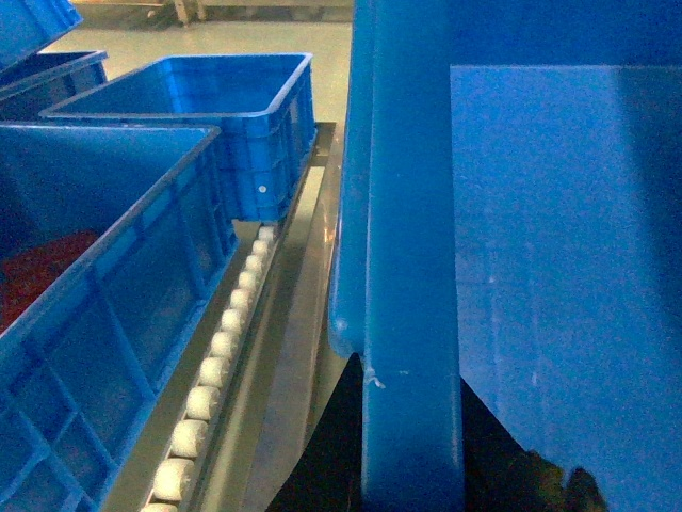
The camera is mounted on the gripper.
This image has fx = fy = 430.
> Need depth of the point at (652, 287) from the camera. Tell me briefly.
Looks like 230 millimeters.
> I'd like the distance from the camera to the point at (294, 137). Tell me briefly.
About 724 millimeters.
> the depth at the point at (140, 340)? Tell me briefly.
Around 376 millimeters.
> Could you figure out which of the point at (521, 291) and the point at (404, 254) is farther away? Tell me briefly.
Farther: the point at (521, 291)
> For the log: distance between the point at (521, 291) and the point at (643, 298)? Tell me briefly.
It comes to 63 millimeters.
